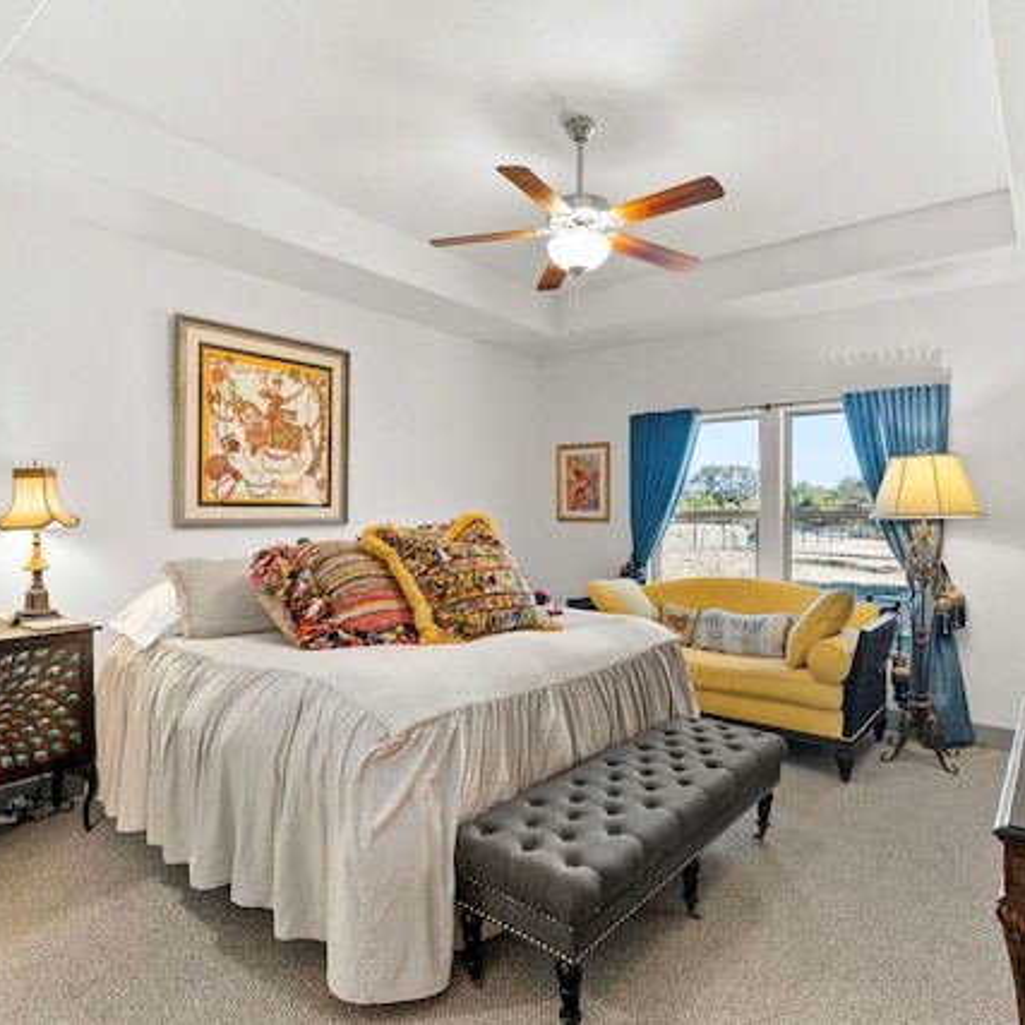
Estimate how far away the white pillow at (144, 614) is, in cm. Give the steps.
Edge pixels: (109, 629), (175, 589)
Physical size ≈ 30.7 cm
Apparent size = √((175 − 109)² + (629 − 589)²) = 77 px
Focal length ≈ 720 px
Distance = focal length × physical size / apparent size = 720 × 30.7 / 77 = 287.1 cm
